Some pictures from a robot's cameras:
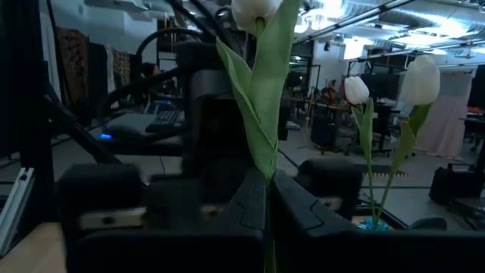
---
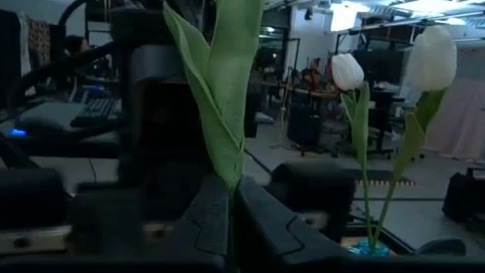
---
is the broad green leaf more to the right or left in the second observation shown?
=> right
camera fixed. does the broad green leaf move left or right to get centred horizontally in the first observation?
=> left
